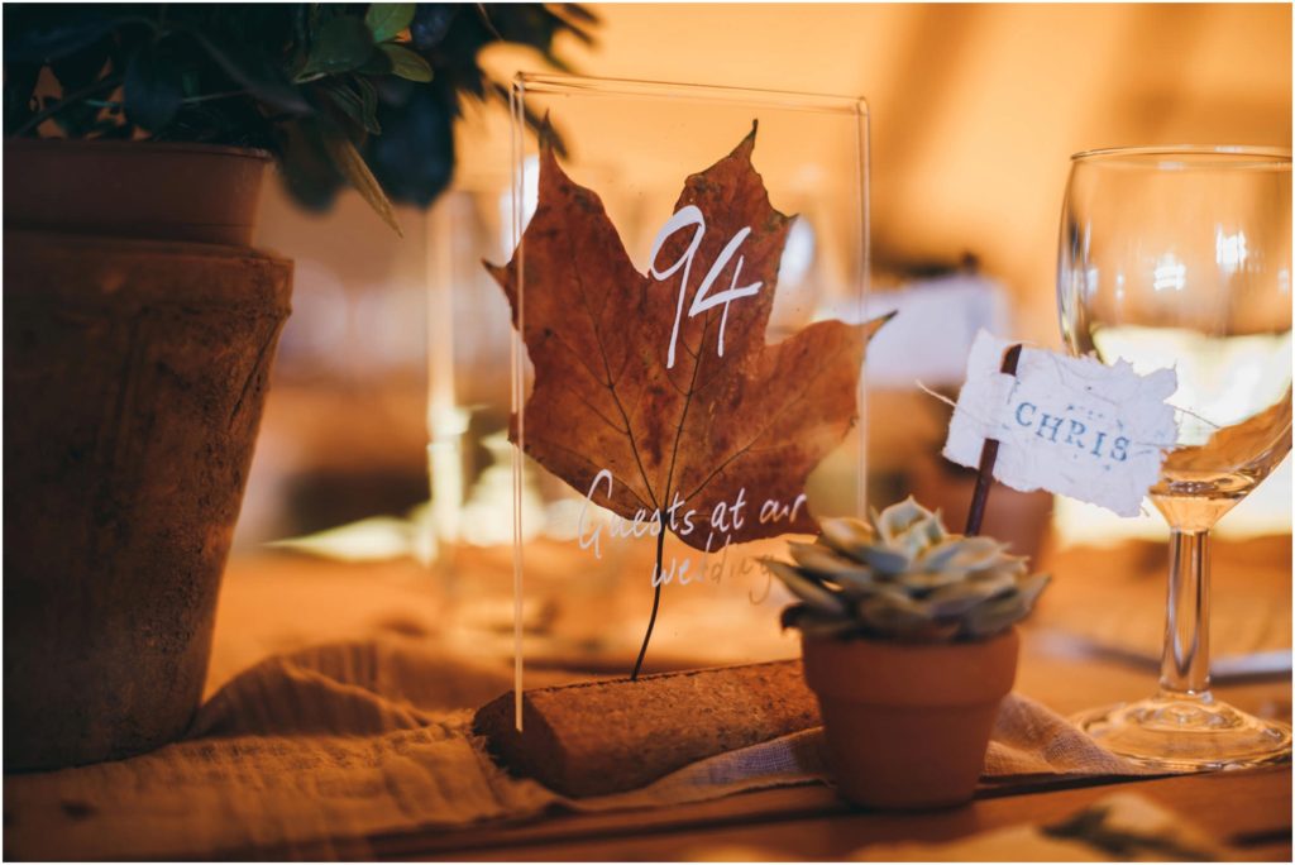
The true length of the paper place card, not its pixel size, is 6cm.
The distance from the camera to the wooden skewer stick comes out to 47cm.
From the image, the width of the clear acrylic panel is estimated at 10cm.
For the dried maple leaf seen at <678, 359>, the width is 12cm.
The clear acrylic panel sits 47cm from the camera.
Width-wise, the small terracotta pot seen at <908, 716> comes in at 5cm.
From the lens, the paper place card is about 47cm away.
